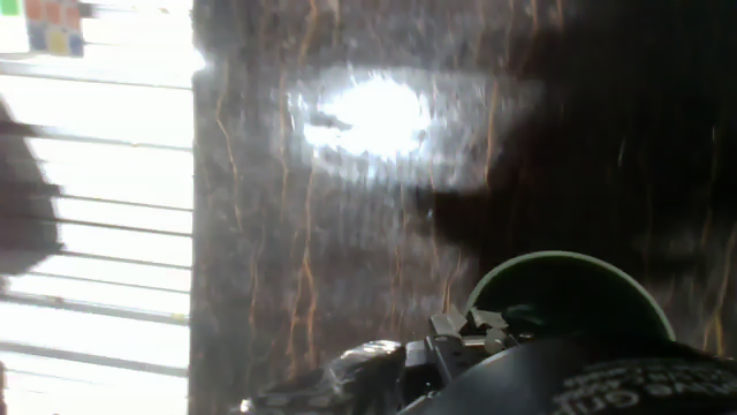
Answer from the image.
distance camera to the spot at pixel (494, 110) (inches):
14.4
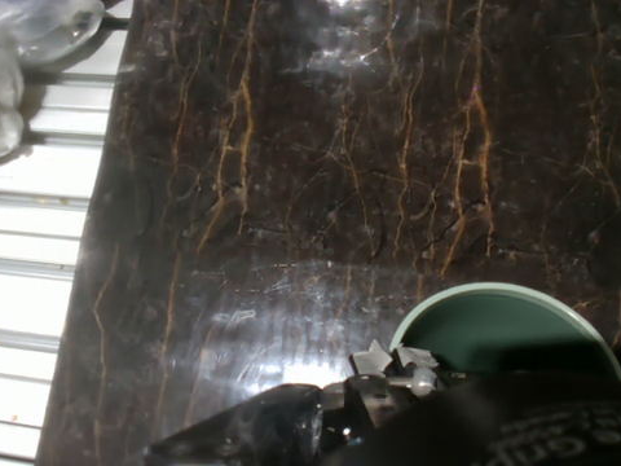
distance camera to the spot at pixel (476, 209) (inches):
13.6
